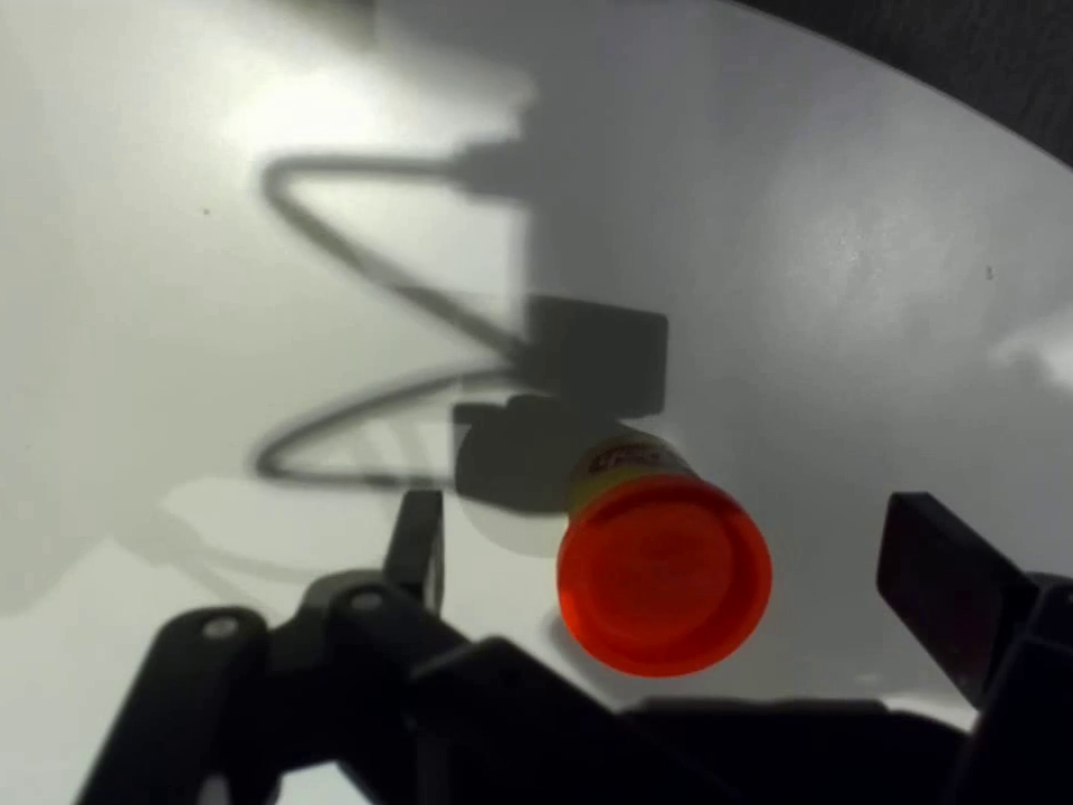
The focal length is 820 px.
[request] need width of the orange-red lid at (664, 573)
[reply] Approximately 53 mm.
